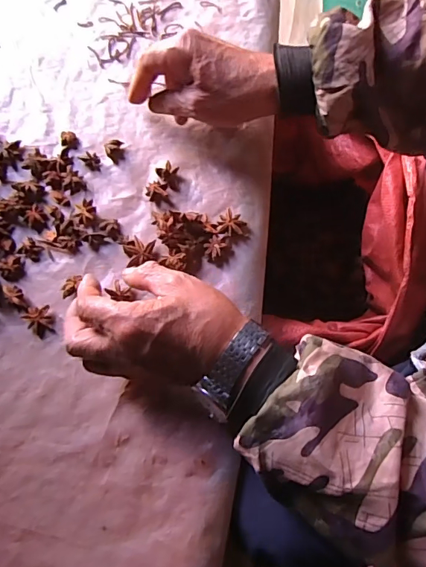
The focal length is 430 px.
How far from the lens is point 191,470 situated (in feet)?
1.133

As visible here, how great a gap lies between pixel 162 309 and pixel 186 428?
115 mm

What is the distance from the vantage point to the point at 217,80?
366 millimetres

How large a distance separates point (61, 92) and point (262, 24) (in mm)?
229

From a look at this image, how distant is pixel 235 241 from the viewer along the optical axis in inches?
15.99

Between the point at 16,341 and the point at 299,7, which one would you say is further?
the point at 299,7

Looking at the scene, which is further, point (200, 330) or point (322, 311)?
point (322, 311)

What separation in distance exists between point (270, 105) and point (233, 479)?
0.313 metres

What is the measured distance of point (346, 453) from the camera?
0.845ft

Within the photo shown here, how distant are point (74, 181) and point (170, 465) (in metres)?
0.280

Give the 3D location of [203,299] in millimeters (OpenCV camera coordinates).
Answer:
(-5, 13, 310)

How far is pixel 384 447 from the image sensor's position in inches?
10.27

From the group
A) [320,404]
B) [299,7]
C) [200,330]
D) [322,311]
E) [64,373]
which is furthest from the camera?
[299,7]

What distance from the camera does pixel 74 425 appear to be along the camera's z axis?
0.368 metres

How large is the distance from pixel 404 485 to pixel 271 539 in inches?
4.57

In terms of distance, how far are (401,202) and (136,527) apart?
0.413m

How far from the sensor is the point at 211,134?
449 millimetres

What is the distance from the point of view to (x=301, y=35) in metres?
0.731

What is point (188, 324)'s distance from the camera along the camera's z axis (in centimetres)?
30.2

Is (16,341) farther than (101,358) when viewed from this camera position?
Yes

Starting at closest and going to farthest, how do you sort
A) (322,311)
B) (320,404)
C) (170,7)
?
(320,404) → (170,7) → (322,311)

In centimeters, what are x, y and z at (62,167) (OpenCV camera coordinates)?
(-14.4, -11.1, 44.5)

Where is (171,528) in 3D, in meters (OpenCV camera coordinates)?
(-0.031, 0.192, 0.332)
